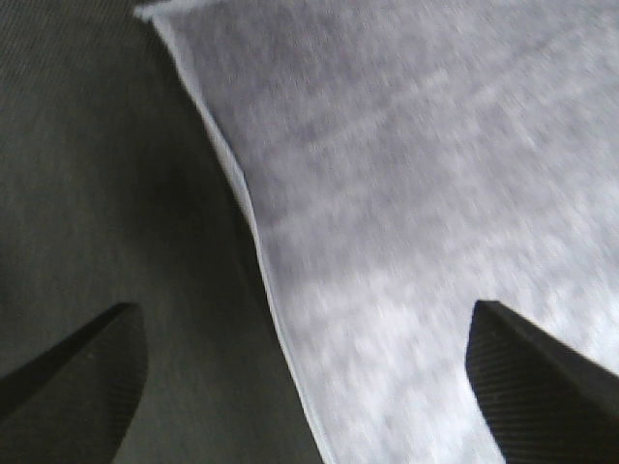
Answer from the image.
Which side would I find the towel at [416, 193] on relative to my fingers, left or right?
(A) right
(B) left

(A)

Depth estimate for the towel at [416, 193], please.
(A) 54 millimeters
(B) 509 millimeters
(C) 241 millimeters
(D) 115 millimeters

(C)

